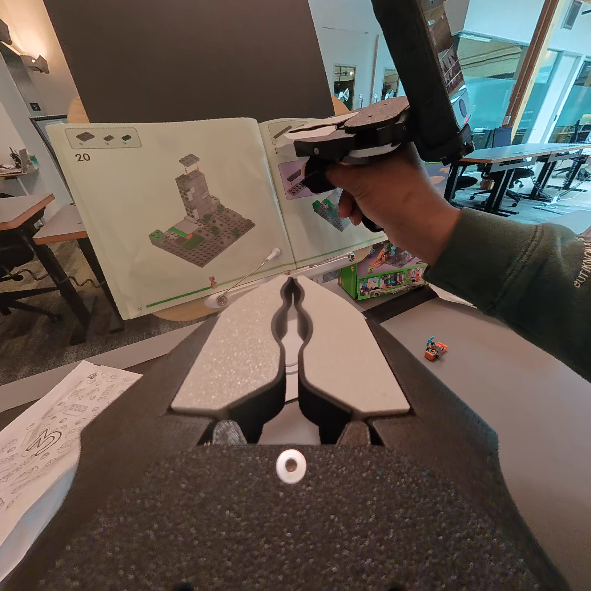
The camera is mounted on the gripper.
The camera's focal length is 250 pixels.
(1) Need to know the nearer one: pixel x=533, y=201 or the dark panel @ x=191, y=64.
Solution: dark panel @ x=191, y=64
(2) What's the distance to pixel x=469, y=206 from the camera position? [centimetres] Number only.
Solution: 380.7
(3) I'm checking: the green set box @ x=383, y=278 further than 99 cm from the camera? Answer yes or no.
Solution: No
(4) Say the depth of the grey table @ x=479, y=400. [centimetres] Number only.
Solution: 34.7
